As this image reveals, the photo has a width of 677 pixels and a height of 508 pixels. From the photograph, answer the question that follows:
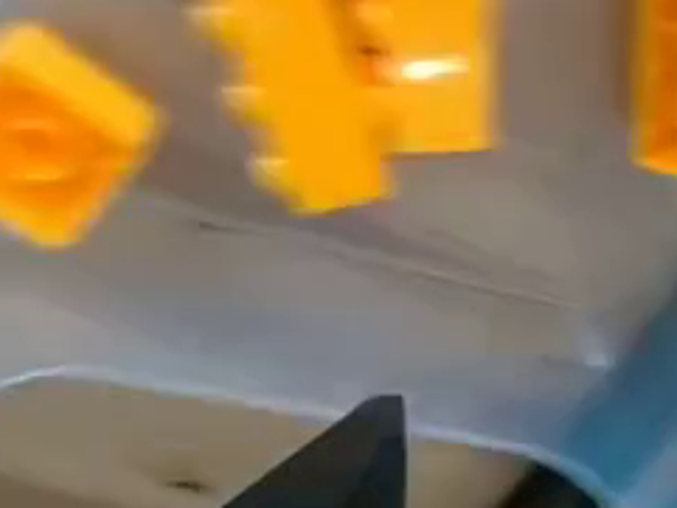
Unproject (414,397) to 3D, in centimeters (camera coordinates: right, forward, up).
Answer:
(2.3, 26.6, -4.2)

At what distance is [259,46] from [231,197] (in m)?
0.063

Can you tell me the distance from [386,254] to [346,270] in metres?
0.012

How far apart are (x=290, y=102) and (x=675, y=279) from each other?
0.127m

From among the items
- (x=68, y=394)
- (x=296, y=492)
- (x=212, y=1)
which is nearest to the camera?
(x=296, y=492)

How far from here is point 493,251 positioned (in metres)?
0.239

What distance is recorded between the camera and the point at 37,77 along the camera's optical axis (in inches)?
7.40

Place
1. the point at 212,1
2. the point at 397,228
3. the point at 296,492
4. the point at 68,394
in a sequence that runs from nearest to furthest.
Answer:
1. the point at 296,492
2. the point at 212,1
3. the point at 397,228
4. the point at 68,394

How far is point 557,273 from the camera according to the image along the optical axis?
24.2 cm

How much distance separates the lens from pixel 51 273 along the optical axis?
240 mm

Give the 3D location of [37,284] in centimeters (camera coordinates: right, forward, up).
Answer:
(-7.4, 24.2, -0.8)

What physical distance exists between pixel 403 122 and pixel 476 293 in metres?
0.079

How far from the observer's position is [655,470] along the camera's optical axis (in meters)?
0.192

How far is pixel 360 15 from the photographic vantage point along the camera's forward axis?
0.173m

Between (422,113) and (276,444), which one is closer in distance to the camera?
(422,113)

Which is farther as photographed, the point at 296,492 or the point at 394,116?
the point at 394,116

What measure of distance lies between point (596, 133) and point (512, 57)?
0.030 meters

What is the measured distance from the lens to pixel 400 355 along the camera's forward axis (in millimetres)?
258

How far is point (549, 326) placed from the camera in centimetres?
25.3

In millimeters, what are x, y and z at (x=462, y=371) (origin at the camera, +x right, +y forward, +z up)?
(36, 261, -34)

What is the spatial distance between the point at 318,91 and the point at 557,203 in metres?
0.083

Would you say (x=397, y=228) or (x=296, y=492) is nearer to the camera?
(x=296, y=492)

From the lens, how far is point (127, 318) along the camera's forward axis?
0.248 metres
